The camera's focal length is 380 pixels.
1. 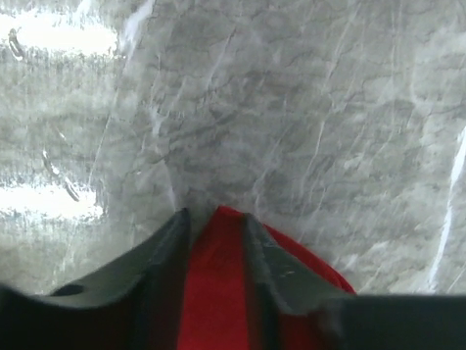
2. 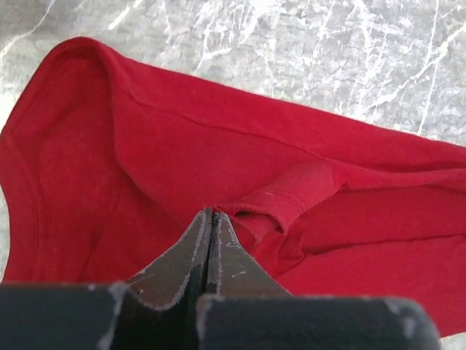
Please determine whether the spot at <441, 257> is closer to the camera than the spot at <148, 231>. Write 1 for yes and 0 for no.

0

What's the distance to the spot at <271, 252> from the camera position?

Estimated at 36.1 centimetres.

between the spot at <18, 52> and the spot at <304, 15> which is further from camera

The spot at <304, 15> is farther.

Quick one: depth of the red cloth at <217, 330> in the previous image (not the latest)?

Approximately 16.8 centimetres.

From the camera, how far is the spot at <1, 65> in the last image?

Roughly 27.3 centimetres.

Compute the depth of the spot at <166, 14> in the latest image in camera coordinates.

Depth: 32.9 centimetres.

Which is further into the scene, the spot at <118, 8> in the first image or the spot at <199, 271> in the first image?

That would be the spot at <199, 271> in the first image.

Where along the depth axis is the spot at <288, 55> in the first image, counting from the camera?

It's roughly 13.9 centimetres from the lens.

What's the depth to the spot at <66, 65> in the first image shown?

The spot at <66, 65> in the first image shown sits about 12.7 centimetres away.

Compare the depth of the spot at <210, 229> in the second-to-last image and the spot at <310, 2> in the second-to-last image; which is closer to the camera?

The spot at <310, 2> in the second-to-last image, it seems.

